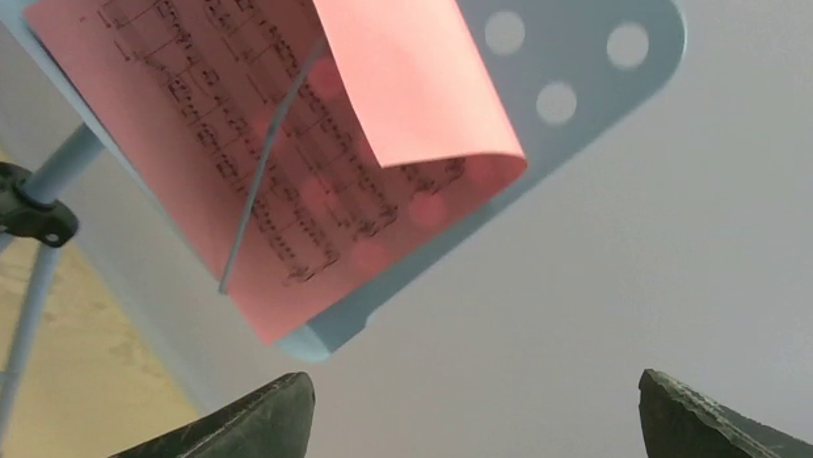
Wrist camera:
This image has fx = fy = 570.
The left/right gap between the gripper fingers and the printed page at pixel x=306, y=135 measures 8.8 cm to the left.
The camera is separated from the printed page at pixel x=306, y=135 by 29.9 cm.
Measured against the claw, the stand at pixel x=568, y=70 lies right.
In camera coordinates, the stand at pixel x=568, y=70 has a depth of 27.6 cm.
